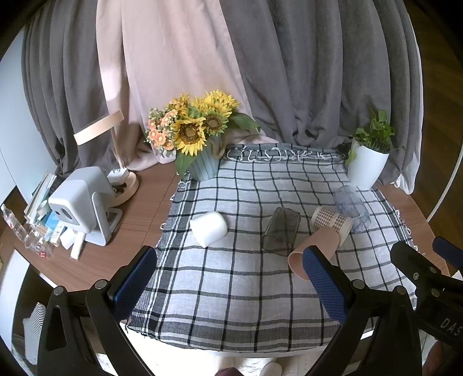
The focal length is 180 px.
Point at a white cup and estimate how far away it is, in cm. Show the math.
Pixel: (209, 228)
Edge pixels: (193, 235), (224, 217)
Span in the image = √((224 − 193)² + (235 − 217)²) = 36 px
Actual span ≈ 7.6 cm
Distance = focal length × actual span / span in the image = 180 × 7.6 / 36 = 38.0 cm
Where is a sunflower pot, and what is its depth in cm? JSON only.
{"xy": [202, 166], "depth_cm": 54.3}
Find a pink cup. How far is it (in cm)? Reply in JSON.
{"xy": [324, 240], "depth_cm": 30.7}
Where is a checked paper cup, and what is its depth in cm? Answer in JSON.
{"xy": [333, 221], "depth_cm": 34.4}
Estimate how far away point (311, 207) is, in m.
0.46
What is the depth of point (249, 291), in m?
0.31
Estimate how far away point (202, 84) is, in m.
0.50
